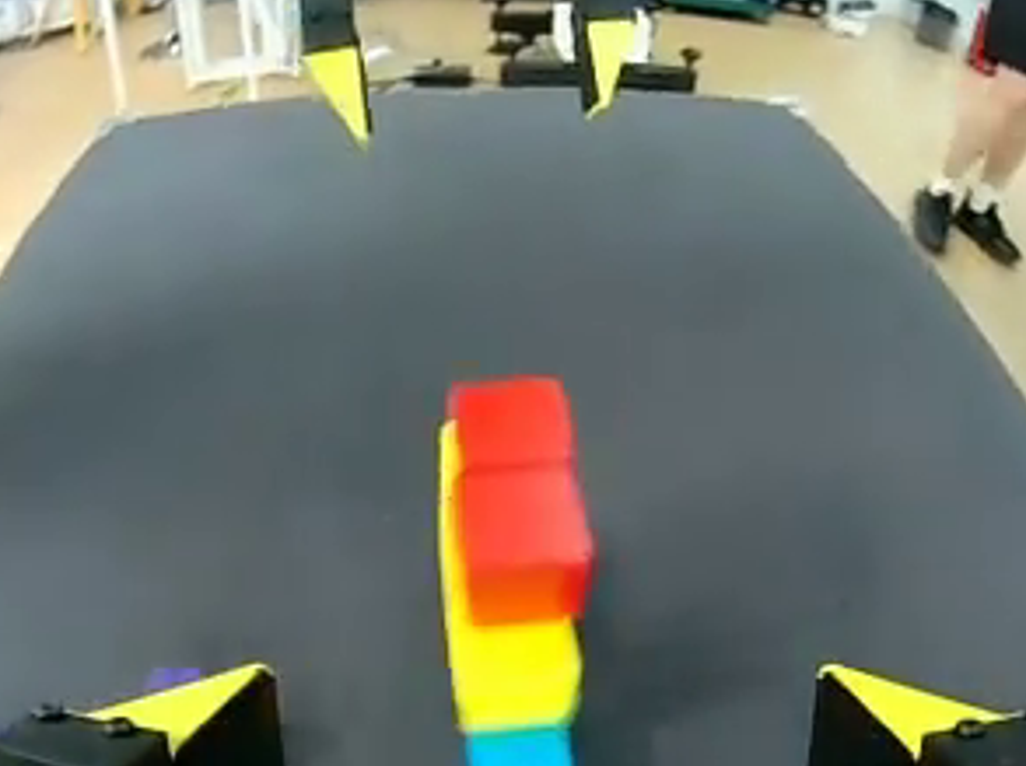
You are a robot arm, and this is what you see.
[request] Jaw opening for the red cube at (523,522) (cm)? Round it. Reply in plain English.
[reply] Side to side, the width of the red cube at (523,522) is about 3 cm.
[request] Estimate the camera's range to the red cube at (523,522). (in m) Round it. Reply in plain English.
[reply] The range from the camera to the red cube at (523,522) is 0.17 m.
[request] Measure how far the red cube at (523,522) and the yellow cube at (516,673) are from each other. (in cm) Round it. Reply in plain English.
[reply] The real-world distance between the red cube at (523,522) and the yellow cube at (516,673) is approximately 4 cm.
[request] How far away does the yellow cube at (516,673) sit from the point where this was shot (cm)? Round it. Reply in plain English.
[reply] Relative to the camera, the yellow cube at (516,673) sits at a depth of 18 cm.
